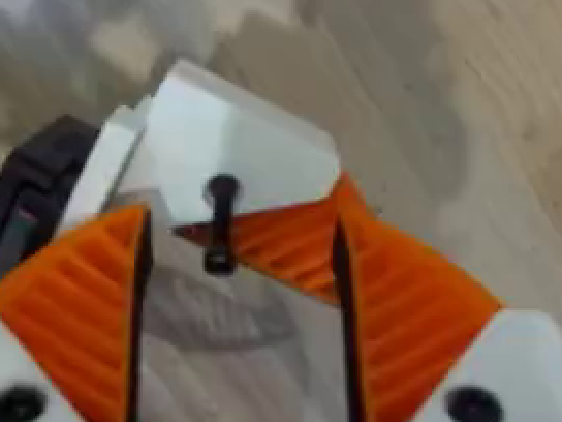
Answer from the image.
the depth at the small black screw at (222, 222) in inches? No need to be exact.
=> 8 inches
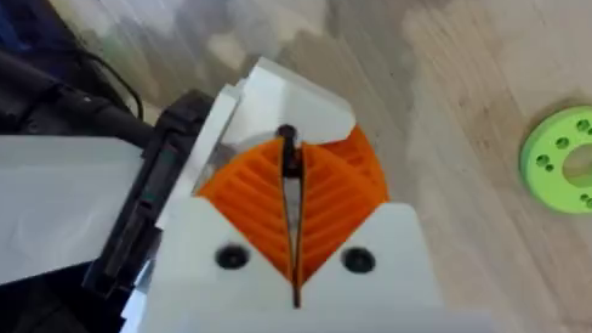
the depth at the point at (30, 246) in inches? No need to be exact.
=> 7 inches
